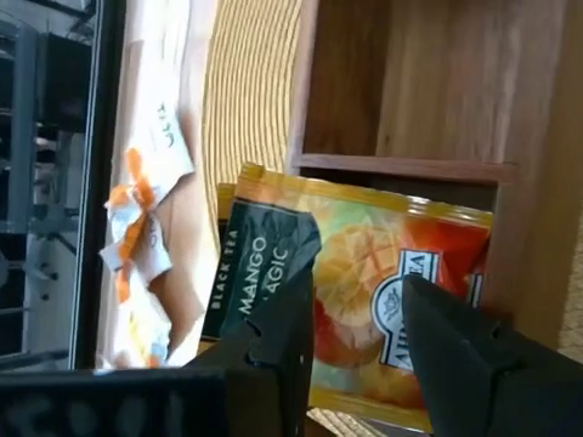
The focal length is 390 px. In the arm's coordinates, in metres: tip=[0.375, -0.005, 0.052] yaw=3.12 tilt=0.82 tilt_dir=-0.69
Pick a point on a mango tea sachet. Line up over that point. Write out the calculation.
Mango tea sachet: pixel (355, 291)
Going straight down, the gripper lands at: (364, 291)
Gap right in the image ≈ 0.000 m
Gap up in the image ≈ 0.000 m
Image right, in the arm's axes = (cos(yaw), sin(yaw)) = (cos(3.12), sin(3.12)) = (-1.000, 0.022)
Image up, in the arm's axes = (-sin(yaw), cos(yaw)) = (-0.022, -1.000)
Move = gap right × image right + gap up × image up = 0.000 × (-1.000, 0.022) + 0.000 × (-0.022, -1.000) = (0.000, 0.000) m
New position = tip + move = (0.375, -0.005) + (0.000, 0.000) = (0.375, -0.005) m
Distance to move = √(0.000² + 0.000²) = 0.000 m
Lined up before moving (within 0.02 m)? 0.000 < 0.02, so yes
